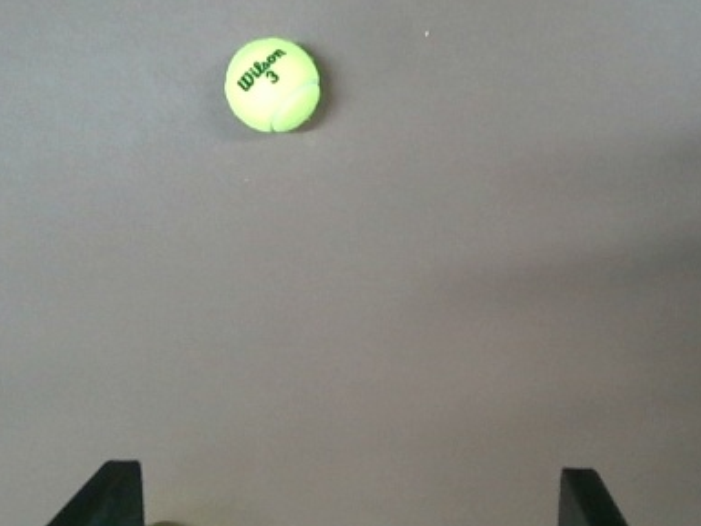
how far ahead of the gripper tips is the ball near [271, 81] along its axis
(in mm) Roughly is fine. Write numbers in words.
Answer:
three hundred forty-five millimetres
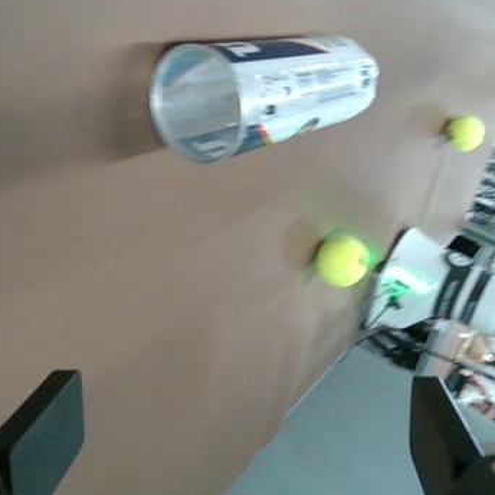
how far ahead of the gripper tips is the can along its axis
(in mm) Roughly is fine. Write numbers in words.
Answer:
one hundred ninety-five millimetres
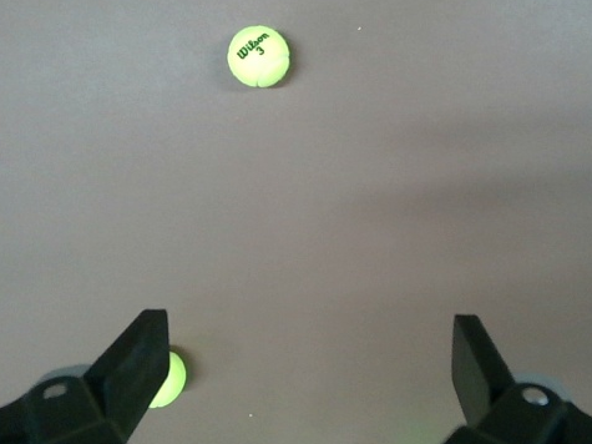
how far ahead of the gripper tips is the ball near [258, 54] along its axis
(in mm) Roughly is fine. Write numbers in words.
Answer:
three hundred seventy millimetres
